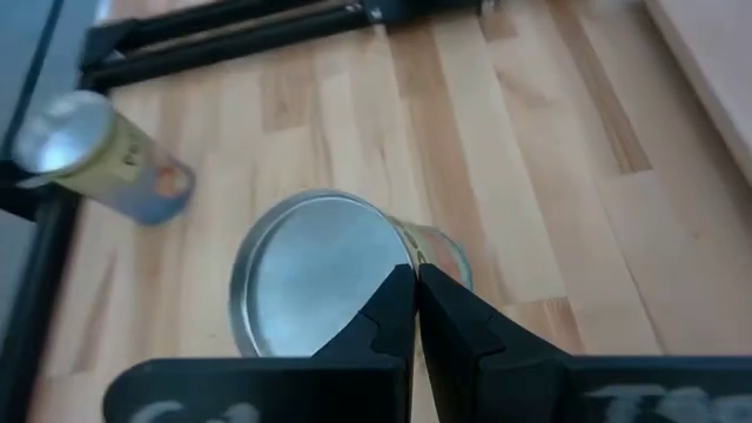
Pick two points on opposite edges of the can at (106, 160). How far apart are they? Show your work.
True size ≈ 6.3 cm
Endpoints: (90, 197), (125, 119)
Size in the image = sqrt((125 - 90)^2 + (197 - 119)^2) = 85 px
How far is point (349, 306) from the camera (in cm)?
12.5
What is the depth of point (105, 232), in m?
0.341
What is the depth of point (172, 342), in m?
0.288
